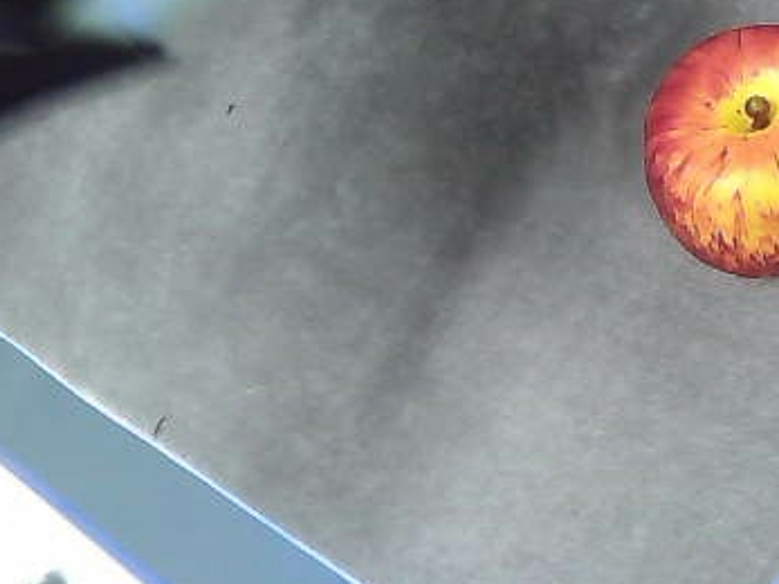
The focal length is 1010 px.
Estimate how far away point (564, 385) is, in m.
0.374
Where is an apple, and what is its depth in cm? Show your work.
Location: (759, 140)
Opposite edges: (759, 25), (759, 275)
Size in pixels = 275 - 25 = 250 px
Physical size ≈ 7.6 cm
Depth = focal length × physical size / size in pixels = 1010 × 7.6 / 250 = 30.7 cm
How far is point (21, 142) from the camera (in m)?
0.550
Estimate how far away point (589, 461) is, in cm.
36.1
